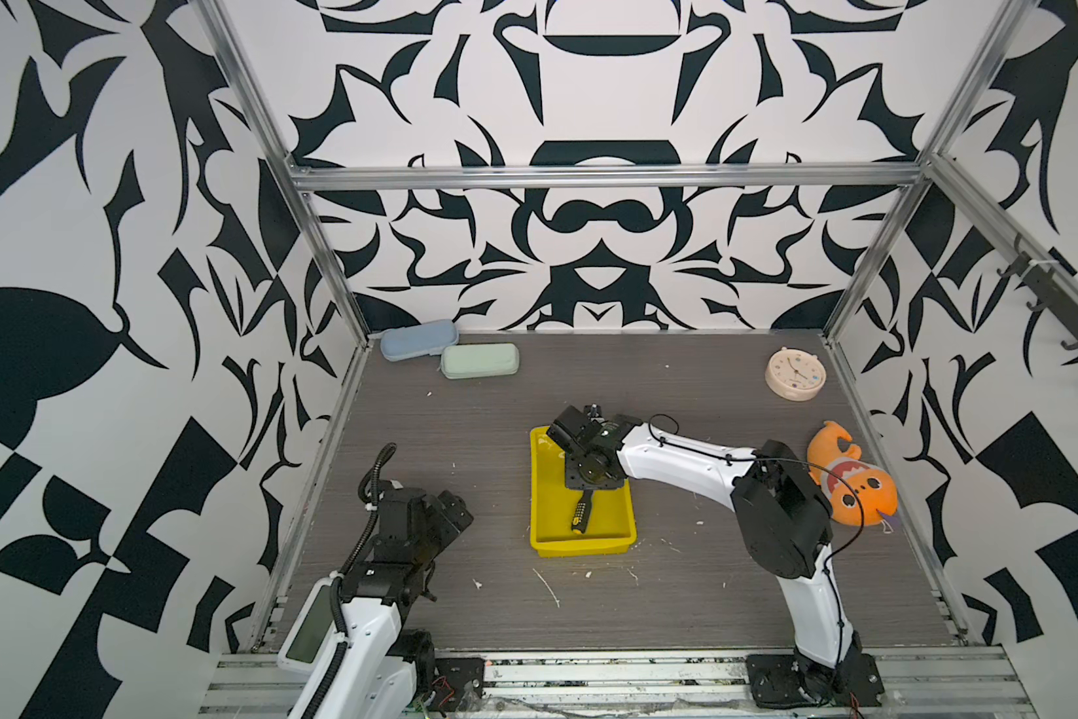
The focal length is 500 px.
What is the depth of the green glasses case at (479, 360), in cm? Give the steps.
Physical size ≈ 19.1 cm
Endpoints: (438, 363), (520, 356)
Apparent size = √((520 − 438)² + (363 − 356)²) = 82 px
Depth = focal length × physical size ÷ apparent size = 500 × 19.1 ÷ 82 = 116.5 cm
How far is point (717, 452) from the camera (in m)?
0.584
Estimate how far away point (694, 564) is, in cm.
87.8
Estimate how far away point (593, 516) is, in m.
0.923
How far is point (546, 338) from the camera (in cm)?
125.5
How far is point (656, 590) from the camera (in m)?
0.845
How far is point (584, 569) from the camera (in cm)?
86.9
